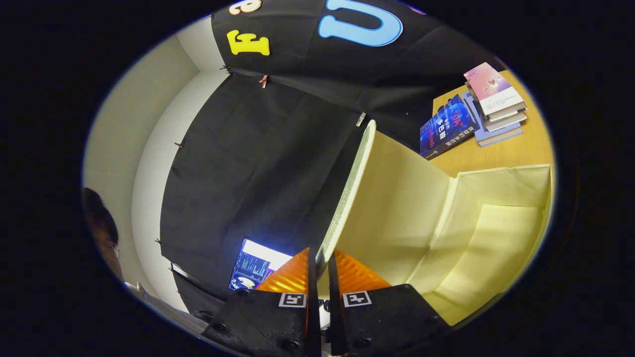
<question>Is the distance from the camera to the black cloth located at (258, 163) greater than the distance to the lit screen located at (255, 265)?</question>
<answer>Yes.</answer>
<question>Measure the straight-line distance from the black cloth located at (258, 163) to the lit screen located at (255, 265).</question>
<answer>669 millimetres.</answer>
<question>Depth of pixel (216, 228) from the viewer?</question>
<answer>891 millimetres.</answer>
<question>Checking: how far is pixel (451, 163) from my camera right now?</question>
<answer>407 millimetres.</answer>
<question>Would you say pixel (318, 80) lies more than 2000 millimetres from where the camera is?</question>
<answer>No.</answer>
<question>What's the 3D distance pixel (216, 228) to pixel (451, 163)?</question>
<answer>1304 millimetres.</answer>
